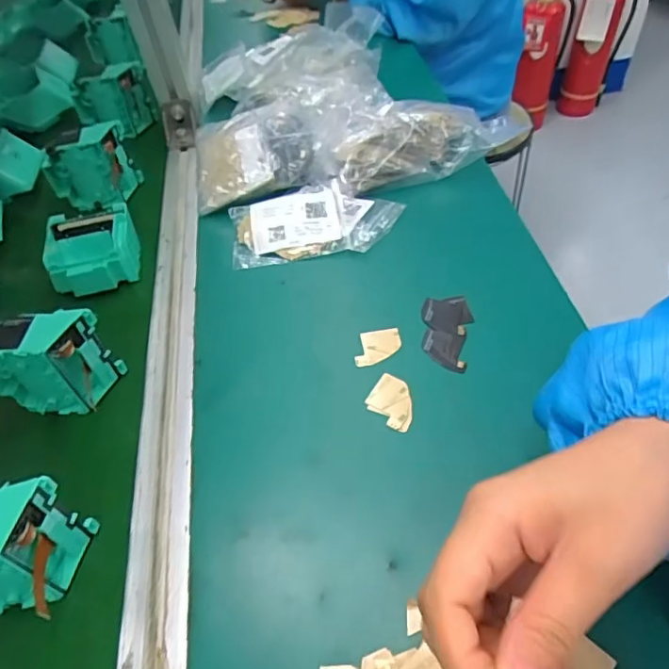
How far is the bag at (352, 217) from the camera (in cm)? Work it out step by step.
Edges: (235, 232), (405, 208)
Real size ≈ 16.2 cm
Size in the image = √((405 - 235)² + (232 - 208)²) = 172 px
Focal length ≈ 540 px
Depth = focal length · real size / size in the image = 540 · 16.2 / 172 = 50.9 cm
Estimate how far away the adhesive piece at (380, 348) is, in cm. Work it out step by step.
Edges: (354, 357), (399, 349)
Real size ≈ 3.5 cm
Size in the image = √((399 - 354)² + (357 - 349)²) = 46 px
Depth = focal length · real size / size in the image = 540 · 3.5 / 46 = 41.1 cm
